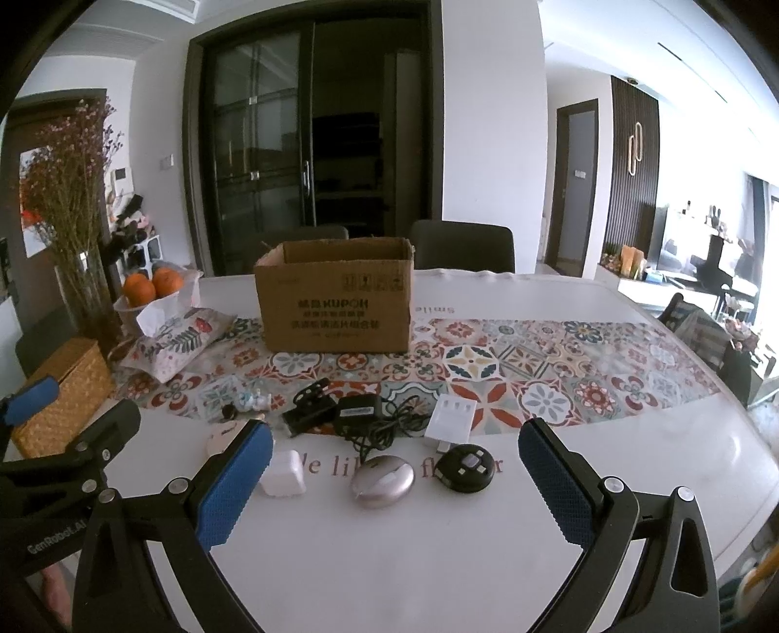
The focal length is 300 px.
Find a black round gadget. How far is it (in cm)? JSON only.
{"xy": [464, 469], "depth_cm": 25.9}
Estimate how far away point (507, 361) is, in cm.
45.2
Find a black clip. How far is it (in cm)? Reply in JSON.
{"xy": [309, 407], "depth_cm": 33.2}
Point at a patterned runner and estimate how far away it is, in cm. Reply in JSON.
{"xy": [536, 370], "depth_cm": 42.8}
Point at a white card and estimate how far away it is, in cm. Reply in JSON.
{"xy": [449, 420], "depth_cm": 32.8}
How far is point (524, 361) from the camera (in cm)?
45.2
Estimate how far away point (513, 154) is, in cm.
132.5
